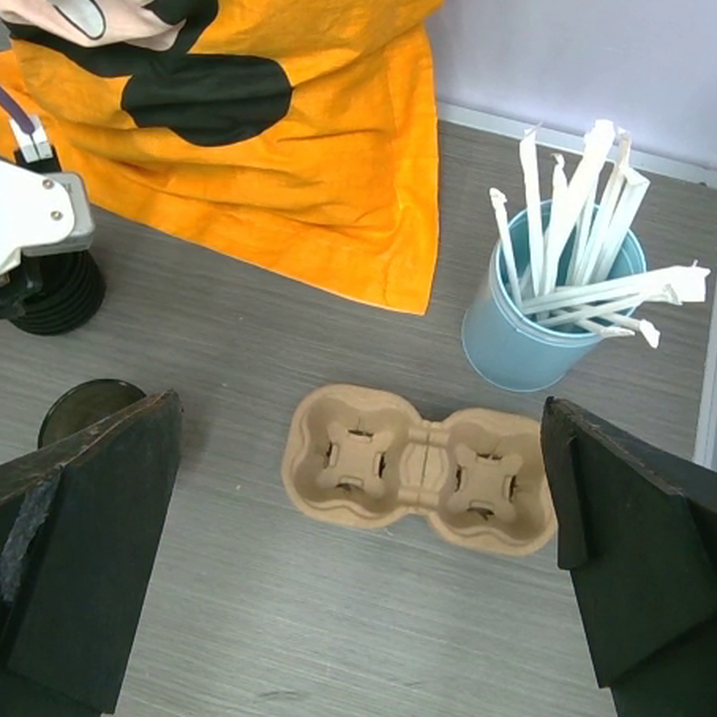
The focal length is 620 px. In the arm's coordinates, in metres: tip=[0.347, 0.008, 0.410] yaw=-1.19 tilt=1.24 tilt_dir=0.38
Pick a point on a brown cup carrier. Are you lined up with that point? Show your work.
Brown cup carrier: at (365, 463)
Going straight down, the gripper lands at: (360, 520)
Error right in the picture ≈ 0.003 m
Error up in the picture ≈ 0.048 m
Picture right, in the arm's axes = (cos(yaw), sin(yaw)) = (cos(-1.19), sin(-1.19)) = (0.372, -0.928)
Picture up, in the arm's axes = (-sin(yaw), cos(yaw)) = (0.928, 0.372)
Move = error right · picture right + error up · picture up = 0.003 · (0.372, -0.928) + 0.048 · (0.928, 0.372) = (0.046, 0.015) m
Target = tip + move = (0.347, 0.008) + (0.046, 0.015) = (0.393, 0.023) m
Distance to move = √(0.046² + 0.015²) = 0.048 m
Lined up (within 0.02 m)? 0.048 ≥ 0.02, so no
